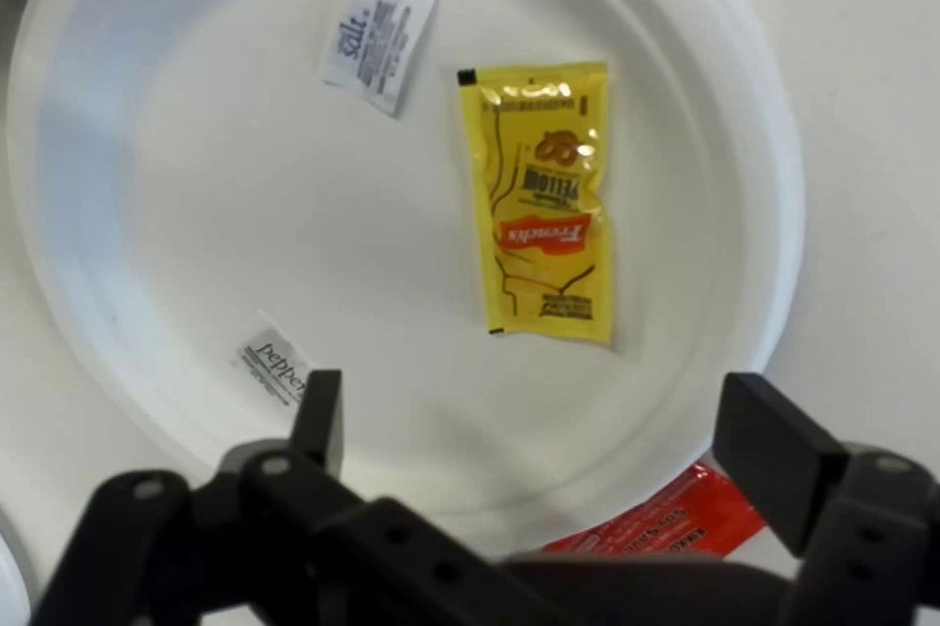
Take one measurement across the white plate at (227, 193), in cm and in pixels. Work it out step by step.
Physical size ≈ 22.1 cm
Edge pixels: (33, 257), (799, 257)
Size in the image = 799 - 33 = 766 px
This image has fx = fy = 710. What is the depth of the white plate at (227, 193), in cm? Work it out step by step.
Depth = focal length * physical size / size in the image = 710 * 22.1 / 766 = 20.5 cm
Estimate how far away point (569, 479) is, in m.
0.227
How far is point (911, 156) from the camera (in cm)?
17.0
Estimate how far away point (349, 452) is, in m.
0.257
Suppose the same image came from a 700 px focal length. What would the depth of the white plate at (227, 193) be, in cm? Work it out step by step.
Depth = focal length * physical size / size in the image = 700 * 22.1 / 766 = 20.2 cm
